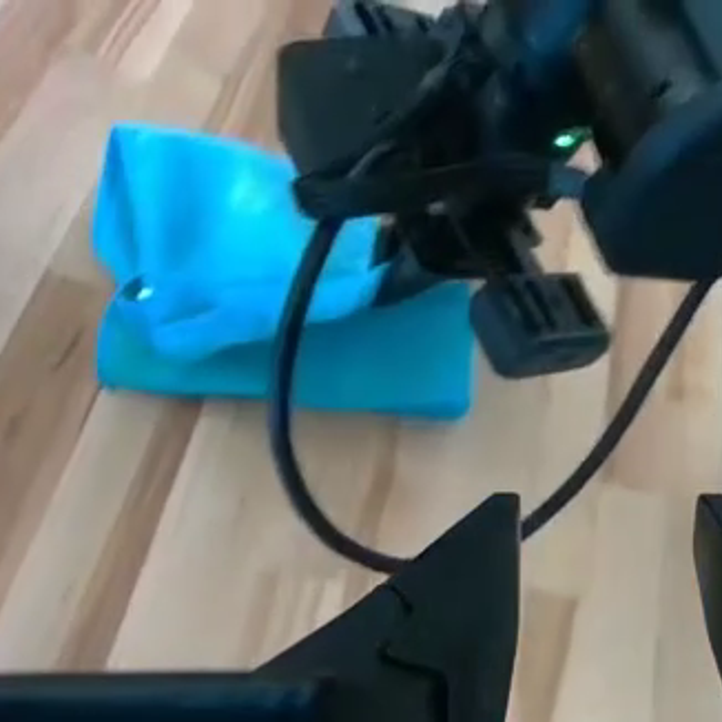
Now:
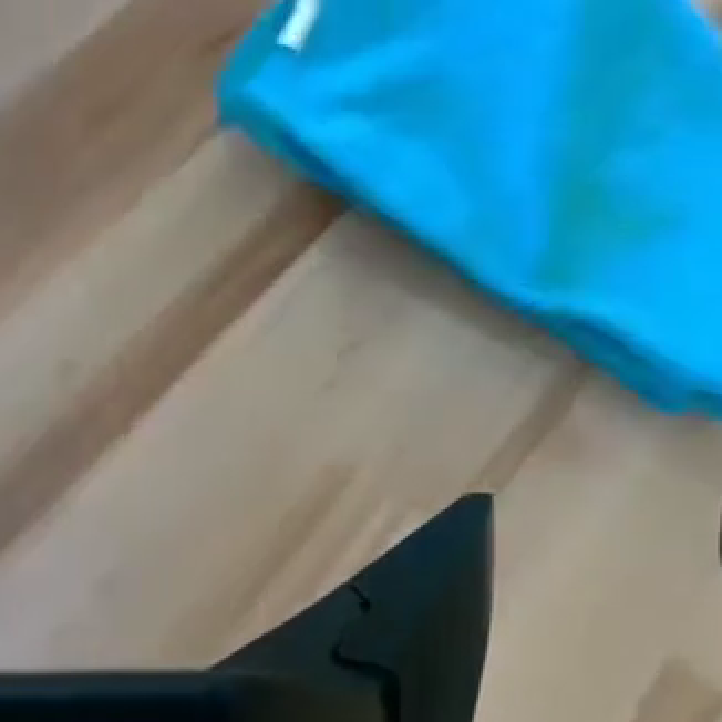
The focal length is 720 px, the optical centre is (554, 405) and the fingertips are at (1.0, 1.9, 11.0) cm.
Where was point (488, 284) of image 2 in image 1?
[313, 412]
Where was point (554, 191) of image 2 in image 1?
[329, 337]
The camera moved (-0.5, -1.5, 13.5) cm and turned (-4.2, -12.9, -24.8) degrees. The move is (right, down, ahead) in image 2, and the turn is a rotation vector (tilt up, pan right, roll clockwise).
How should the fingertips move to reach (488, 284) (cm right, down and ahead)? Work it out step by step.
Match in image 1: (313, 412)
Lens distortion: small, but the shift is too small to rely on once the turn is undone
Depth ≈ 22.2 cm
Right of the camera = (x - centre x) × depth / focal length = (488 - 554) × 22.2 / 720 = -2.0 cm
Down from the camera = (y - centre y) × depth / focal length = (284 - 405) × 22.2 / 720 = -3.7 cm
From the fingertips = (right, down, depth) - fingertips = (-2.0, -3.7, 22.2) - (1.0, 1.9, 11.0) = (-3.0, -5.6, 11.2) cm
If I closed now, would that point be between the fingertips? no
